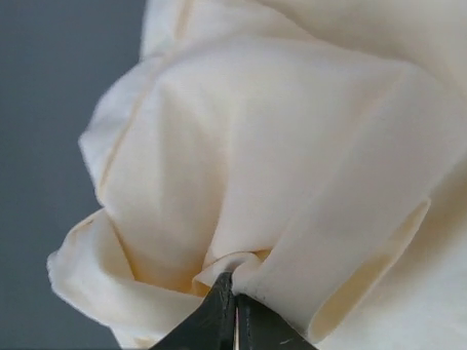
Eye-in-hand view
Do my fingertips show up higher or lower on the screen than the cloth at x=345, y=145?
lower

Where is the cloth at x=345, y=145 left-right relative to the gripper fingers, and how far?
34 millimeters right

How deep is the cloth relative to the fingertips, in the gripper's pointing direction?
22 millimeters

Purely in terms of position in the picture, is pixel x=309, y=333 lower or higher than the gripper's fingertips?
lower

